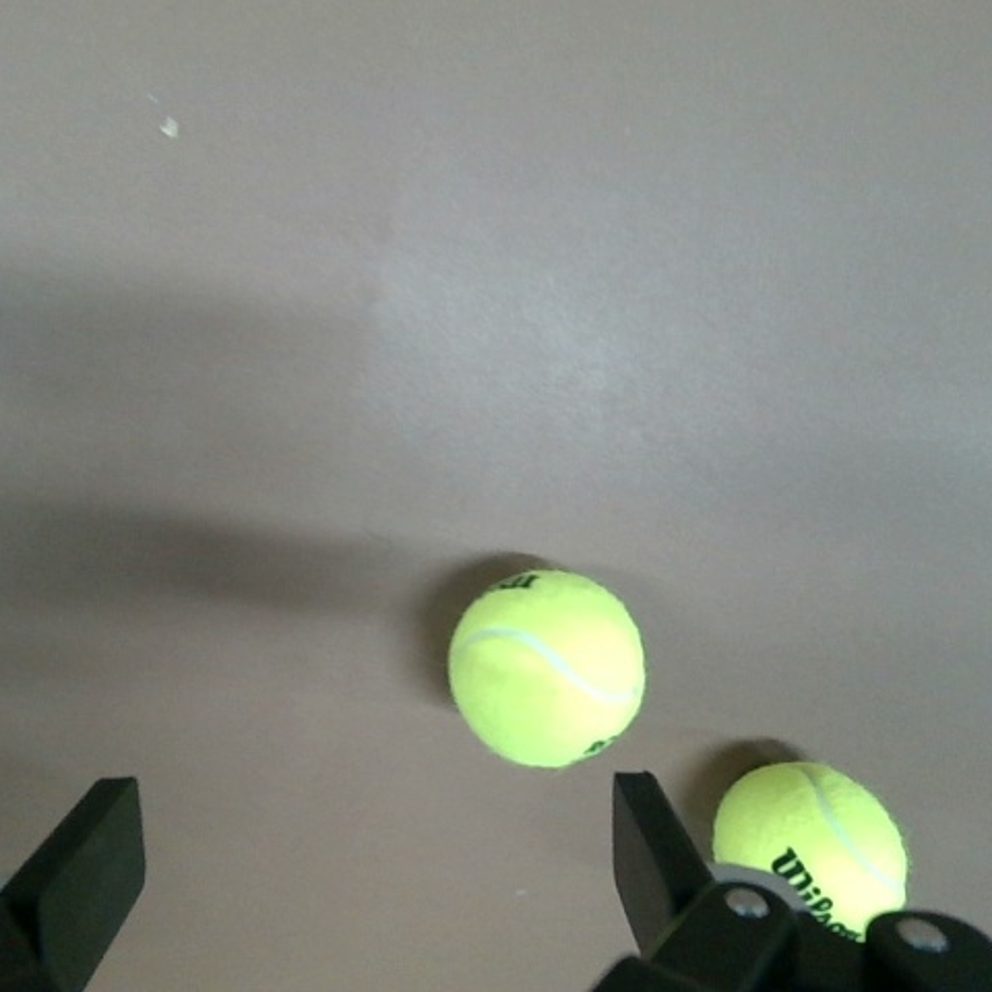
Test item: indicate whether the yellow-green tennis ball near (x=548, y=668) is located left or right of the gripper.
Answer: For the yellow-green tennis ball near (x=548, y=668), it's right.
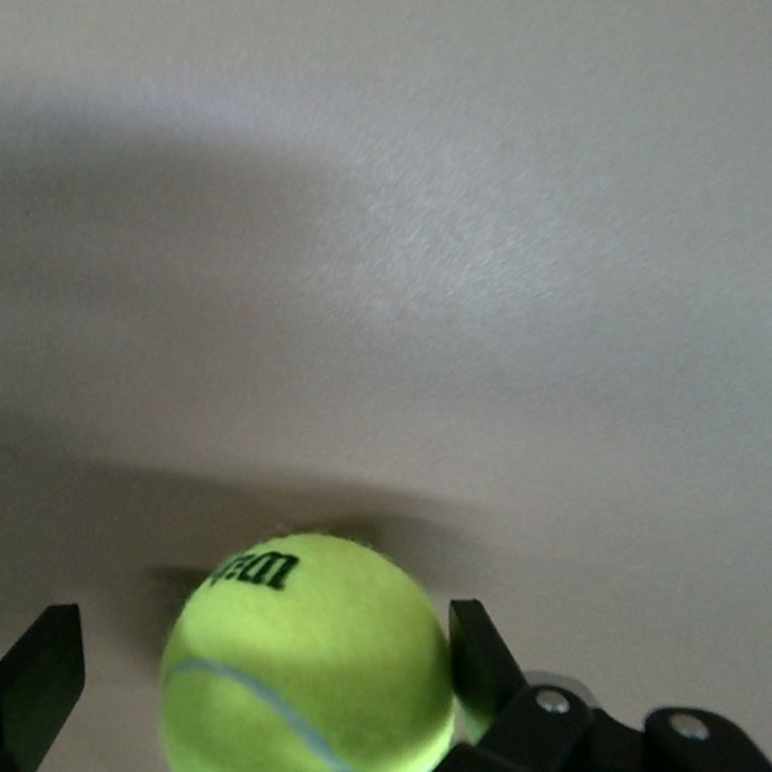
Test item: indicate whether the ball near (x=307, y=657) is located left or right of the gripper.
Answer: For the ball near (x=307, y=657), it's right.
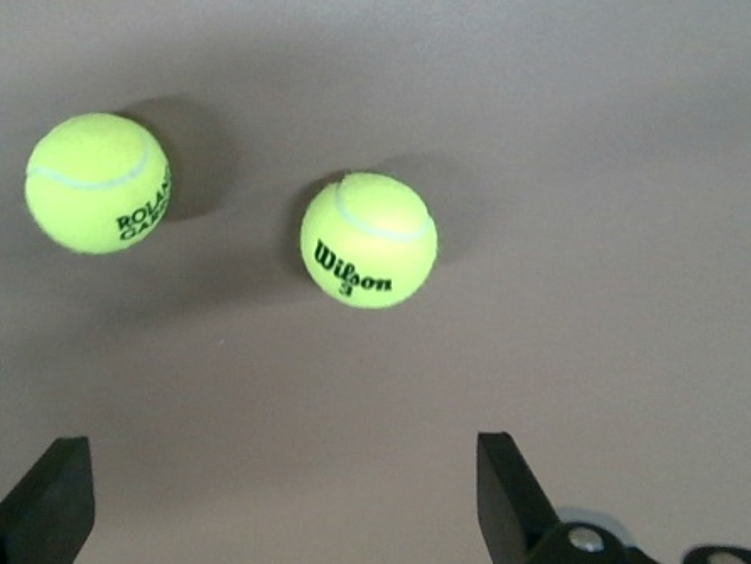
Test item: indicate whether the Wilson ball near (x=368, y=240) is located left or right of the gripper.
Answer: For the Wilson ball near (x=368, y=240), it's right.
